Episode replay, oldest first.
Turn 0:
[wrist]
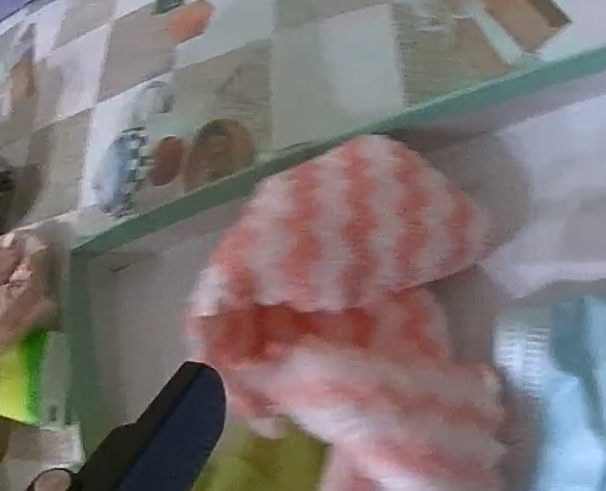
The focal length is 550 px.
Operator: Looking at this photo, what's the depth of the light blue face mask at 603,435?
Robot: 13.5 cm.
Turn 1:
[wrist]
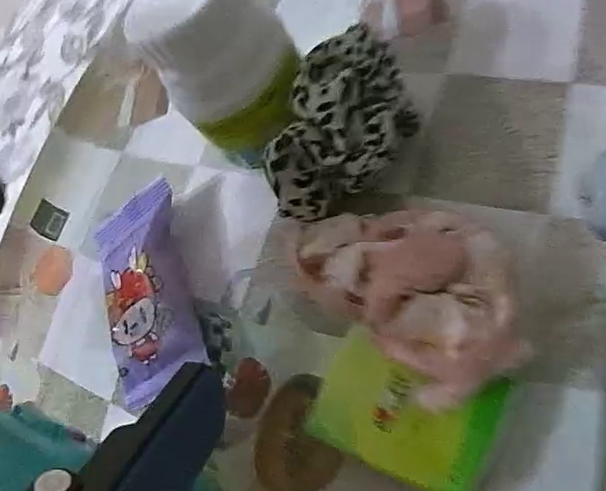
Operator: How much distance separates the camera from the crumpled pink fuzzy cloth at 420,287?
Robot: 17.9 cm.
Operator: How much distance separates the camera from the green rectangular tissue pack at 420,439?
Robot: 17.0 cm.
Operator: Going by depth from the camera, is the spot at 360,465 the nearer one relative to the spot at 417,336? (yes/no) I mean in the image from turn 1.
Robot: No.
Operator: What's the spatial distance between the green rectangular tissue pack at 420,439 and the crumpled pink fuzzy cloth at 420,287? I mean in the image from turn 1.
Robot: 5.1 cm.
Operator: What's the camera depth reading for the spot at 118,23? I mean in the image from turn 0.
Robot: 32.8 cm.
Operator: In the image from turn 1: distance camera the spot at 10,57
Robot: 49.3 cm.
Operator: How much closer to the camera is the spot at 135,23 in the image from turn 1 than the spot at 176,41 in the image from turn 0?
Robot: 10.0 cm.
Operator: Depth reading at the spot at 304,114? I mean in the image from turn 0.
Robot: 24.2 cm.
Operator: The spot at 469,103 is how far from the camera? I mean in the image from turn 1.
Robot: 23.5 cm.
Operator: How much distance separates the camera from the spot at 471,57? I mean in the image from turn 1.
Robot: 24.4 cm.
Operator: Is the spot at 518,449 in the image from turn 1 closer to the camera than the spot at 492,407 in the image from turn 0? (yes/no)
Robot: No.
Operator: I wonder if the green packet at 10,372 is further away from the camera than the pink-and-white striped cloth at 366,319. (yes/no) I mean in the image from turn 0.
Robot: Yes.
